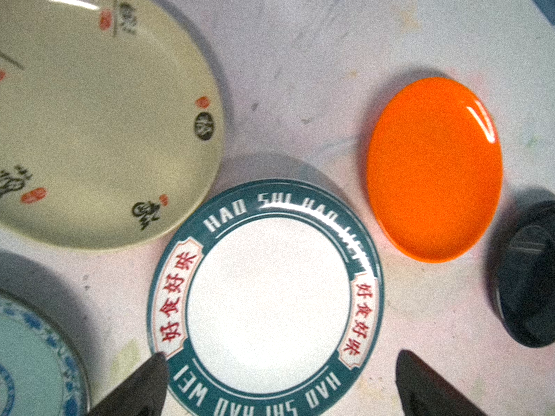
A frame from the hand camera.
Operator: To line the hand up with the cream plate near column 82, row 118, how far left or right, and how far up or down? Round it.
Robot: 13 centimeters left; 8 centimeters up
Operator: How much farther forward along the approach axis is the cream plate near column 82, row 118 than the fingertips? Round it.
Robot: approximately 10 centimeters
